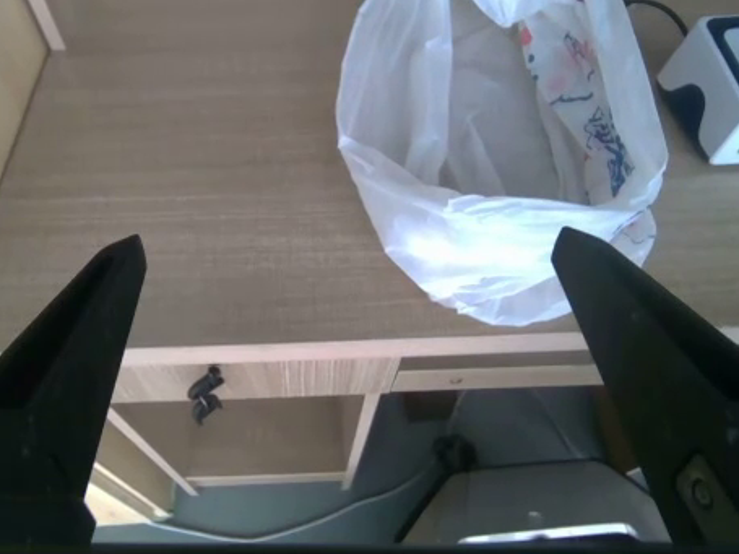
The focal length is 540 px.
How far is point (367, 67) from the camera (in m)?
0.44
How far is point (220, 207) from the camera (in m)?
0.41
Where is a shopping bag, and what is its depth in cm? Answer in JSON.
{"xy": [491, 150], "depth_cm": 42.9}
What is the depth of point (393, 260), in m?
0.38
